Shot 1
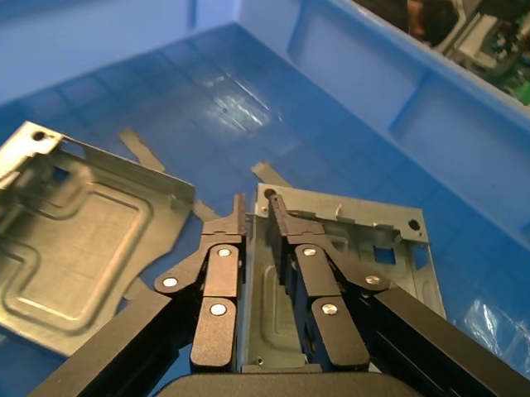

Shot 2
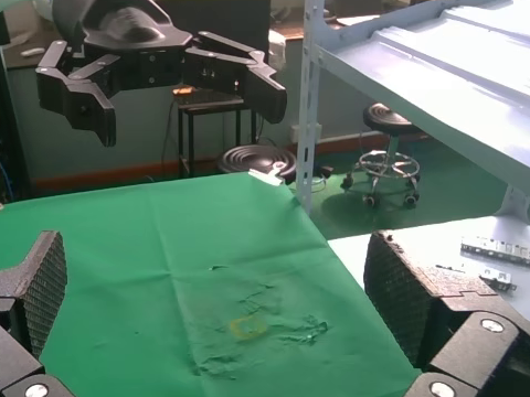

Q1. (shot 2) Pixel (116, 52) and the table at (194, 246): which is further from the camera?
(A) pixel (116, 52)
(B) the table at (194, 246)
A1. (B)

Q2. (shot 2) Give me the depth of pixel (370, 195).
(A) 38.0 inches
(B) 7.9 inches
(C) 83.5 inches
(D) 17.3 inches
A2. (C)

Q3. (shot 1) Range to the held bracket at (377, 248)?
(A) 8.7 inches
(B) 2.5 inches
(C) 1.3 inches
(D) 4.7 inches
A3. (A)

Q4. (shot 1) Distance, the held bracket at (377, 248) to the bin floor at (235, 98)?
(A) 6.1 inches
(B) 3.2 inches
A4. (A)

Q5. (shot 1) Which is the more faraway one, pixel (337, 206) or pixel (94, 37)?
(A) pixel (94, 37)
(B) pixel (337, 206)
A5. (A)

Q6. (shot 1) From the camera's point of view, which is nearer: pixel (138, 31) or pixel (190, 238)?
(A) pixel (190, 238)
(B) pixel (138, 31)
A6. (A)

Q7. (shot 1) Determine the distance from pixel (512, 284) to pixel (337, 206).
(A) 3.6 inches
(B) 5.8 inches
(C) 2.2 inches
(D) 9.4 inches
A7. (B)

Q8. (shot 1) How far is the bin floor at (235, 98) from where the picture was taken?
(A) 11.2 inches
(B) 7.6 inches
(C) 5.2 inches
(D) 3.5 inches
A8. (A)

